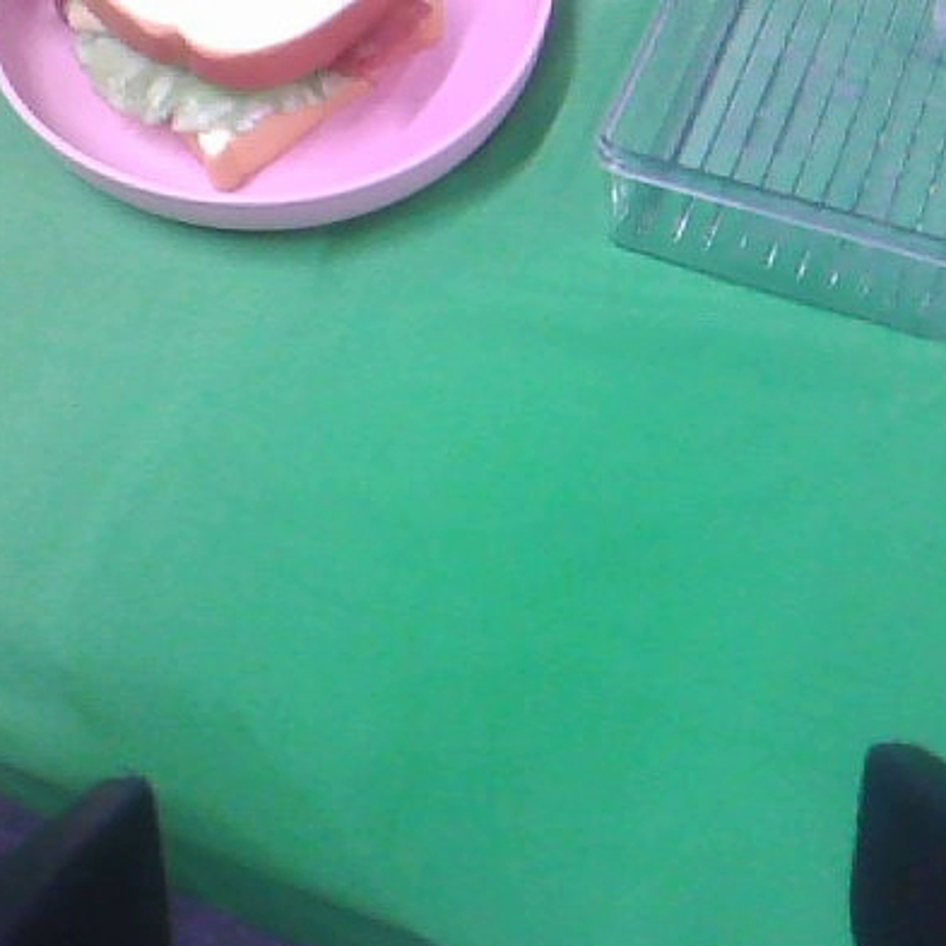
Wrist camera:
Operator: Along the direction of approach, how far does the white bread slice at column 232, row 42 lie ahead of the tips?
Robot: Approximately 33.1 centimetres.
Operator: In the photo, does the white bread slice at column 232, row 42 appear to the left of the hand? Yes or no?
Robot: Yes.
